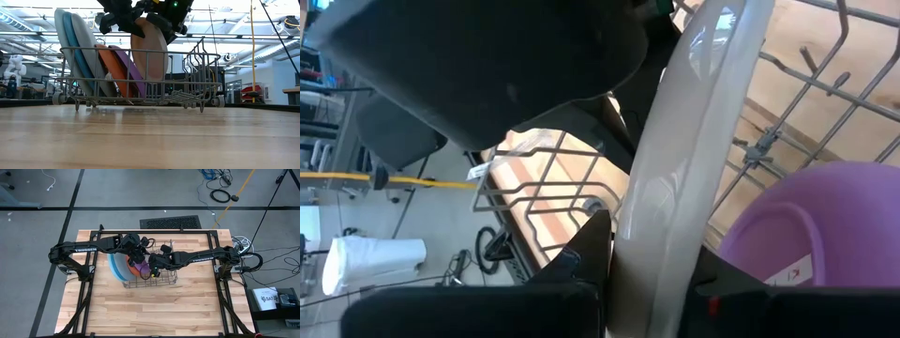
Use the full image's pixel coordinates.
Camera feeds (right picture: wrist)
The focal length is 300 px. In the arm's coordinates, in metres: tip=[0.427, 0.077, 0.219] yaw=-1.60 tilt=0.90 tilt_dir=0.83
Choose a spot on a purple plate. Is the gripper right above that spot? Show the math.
Purple plate: pixel (807, 225)
Where the gripper would land: (746, 226)
Error right in the image ~ 0.039 m
Error up in the image ~ 0.000 m
Image right, in the arm's axes = (cos(yaw), sin(yaw)) = (cos(-1.60), sin(-1.60)) = (-0.029, -1.000)
Image up, in the arm's axes = (-sin(yaw), cos(yaw)) = (1.000, -0.029)
Move = error right * image right + error up * image up = 0.039 * (-0.029, -1.000) + 0.000 * (1.000, -0.029) = (-0.001, -0.039) m
Target = tip + move = (0.427, 0.077) + (-0.001, -0.039) = (0.426, 0.038) m
Length of the move = sqrt((-0.001)**2 + (-0.039)**2) = 0.039 m
Lined up (within 0.02 m)? 0.039 >= 0.02, so no
